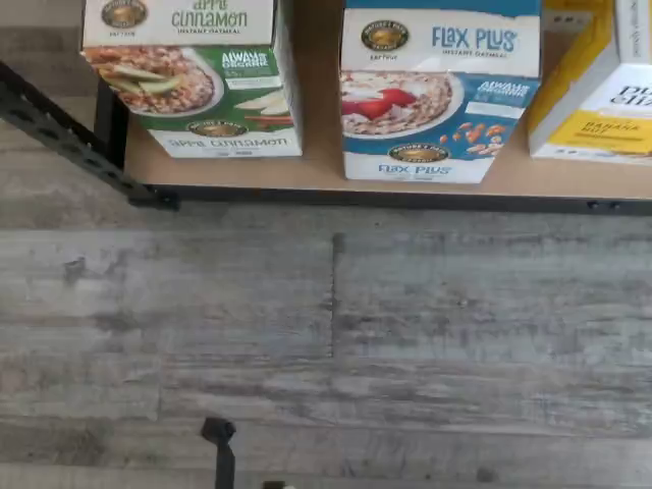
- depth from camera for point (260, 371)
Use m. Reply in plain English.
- Measured from the camera, point (260, 371) is 0.639 m away.
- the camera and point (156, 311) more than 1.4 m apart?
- no
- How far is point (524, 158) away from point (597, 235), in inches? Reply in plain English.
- The vector from point (524, 158) to point (597, 235) has a length of 5.3 in.
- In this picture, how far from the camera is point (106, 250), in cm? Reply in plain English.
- Seen from the camera, point (106, 250) lies at a depth of 66.8 cm.
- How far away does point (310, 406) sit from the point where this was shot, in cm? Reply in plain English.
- In this image, the depth of point (310, 406) is roughly 63.1 cm.
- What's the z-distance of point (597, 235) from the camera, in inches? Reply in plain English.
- Point (597, 235) sits 25.2 in from the camera.
